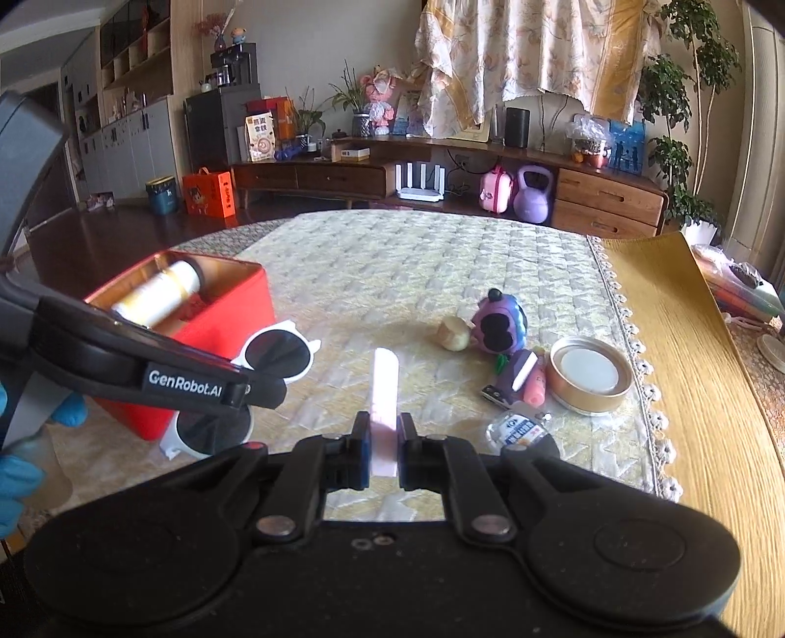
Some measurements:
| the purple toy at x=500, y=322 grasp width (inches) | 2 |
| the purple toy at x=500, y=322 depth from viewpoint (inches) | 11 |
